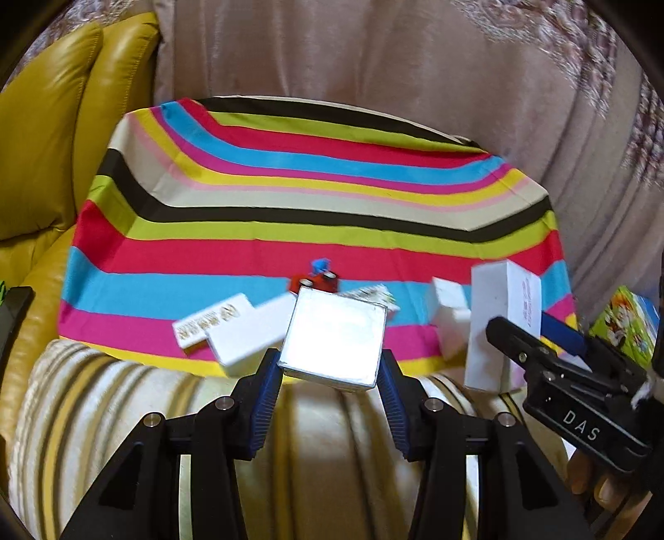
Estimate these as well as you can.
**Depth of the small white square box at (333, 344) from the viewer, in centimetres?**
11.0 cm.

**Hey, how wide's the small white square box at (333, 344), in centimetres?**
4.2 cm.

